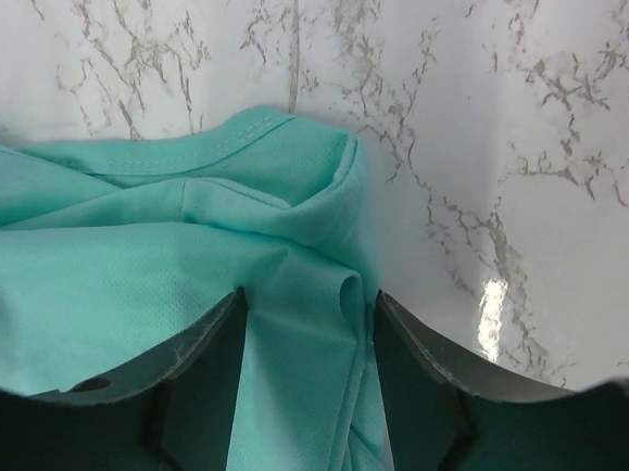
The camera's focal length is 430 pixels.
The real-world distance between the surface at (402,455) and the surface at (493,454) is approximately 0.051 meters.
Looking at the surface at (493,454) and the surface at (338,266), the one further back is the surface at (338,266).
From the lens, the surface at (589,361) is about 0.137 meters away.
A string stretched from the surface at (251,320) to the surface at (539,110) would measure 0.117 meters.
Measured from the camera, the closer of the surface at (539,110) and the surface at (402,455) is the surface at (402,455).
